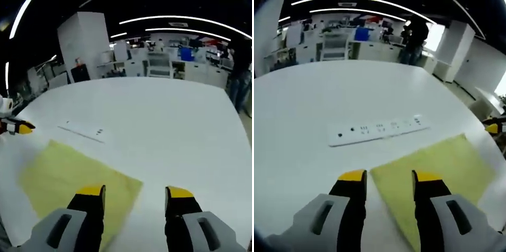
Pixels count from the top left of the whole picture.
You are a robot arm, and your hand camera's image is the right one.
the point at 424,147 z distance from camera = 269 mm.
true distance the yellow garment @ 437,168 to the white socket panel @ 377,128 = 179 mm.
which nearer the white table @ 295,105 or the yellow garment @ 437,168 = The yellow garment.
